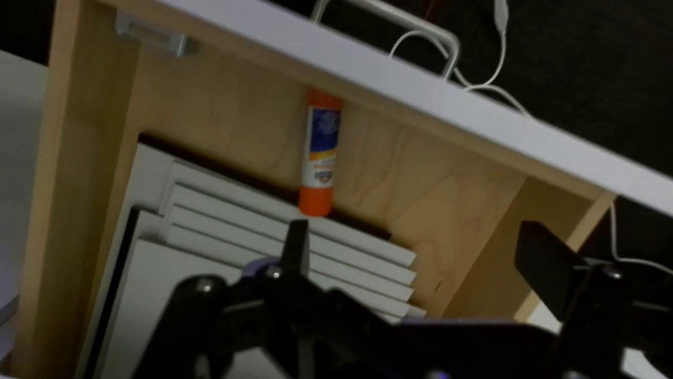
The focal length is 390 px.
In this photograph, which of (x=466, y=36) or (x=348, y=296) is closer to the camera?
(x=348, y=296)

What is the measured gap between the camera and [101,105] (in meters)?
0.267

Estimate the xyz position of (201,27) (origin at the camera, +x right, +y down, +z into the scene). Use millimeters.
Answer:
(-74, -88, 208)

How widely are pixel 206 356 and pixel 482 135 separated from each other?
7.40 inches

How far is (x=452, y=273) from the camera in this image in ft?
1.253

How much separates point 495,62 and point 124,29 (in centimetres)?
96.6

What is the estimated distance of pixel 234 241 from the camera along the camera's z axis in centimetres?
34.1

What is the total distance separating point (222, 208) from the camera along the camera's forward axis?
331 mm

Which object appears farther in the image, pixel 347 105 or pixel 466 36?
pixel 466 36

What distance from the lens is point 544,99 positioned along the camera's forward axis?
3.430 feet

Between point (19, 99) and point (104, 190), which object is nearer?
point (104, 190)

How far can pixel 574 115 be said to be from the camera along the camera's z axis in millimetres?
1069

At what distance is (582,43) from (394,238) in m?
0.949

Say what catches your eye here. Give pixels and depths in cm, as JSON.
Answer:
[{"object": "glue stick", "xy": [321, 153], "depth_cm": 30.0}]

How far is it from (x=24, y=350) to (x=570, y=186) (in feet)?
1.373

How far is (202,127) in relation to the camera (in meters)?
0.319

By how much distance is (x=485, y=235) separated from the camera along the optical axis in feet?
1.203

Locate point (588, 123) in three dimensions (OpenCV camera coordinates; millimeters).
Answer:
(698, -188, 1081)
